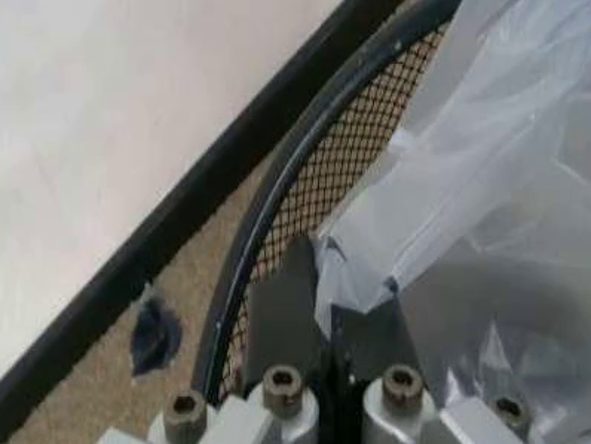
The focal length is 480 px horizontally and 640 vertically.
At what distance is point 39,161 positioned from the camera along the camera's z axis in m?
0.313

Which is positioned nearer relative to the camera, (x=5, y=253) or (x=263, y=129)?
(x=5, y=253)

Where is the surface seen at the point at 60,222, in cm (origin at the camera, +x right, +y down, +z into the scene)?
(-17.4, 0.0, 34.9)

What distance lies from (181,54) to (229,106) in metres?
0.065

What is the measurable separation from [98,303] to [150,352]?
5.6cm

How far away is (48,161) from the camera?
317 millimetres

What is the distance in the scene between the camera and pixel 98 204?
365mm

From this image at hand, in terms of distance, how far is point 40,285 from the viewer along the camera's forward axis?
0.368 meters

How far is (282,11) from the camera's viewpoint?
387 millimetres

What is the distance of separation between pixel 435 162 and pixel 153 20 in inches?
9.54

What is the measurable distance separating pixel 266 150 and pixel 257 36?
8.9 cm

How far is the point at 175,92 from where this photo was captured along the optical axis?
35.9 cm

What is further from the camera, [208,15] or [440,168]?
[208,15]

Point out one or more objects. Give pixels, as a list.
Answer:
- bag (539,201)

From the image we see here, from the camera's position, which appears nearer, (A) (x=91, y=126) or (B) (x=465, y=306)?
(B) (x=465, y=306)

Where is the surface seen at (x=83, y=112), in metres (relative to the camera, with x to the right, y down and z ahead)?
(-0.141, -0.054, 0.316)

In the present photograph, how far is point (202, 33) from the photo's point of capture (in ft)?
1.140

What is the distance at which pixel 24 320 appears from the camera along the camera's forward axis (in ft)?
1.230
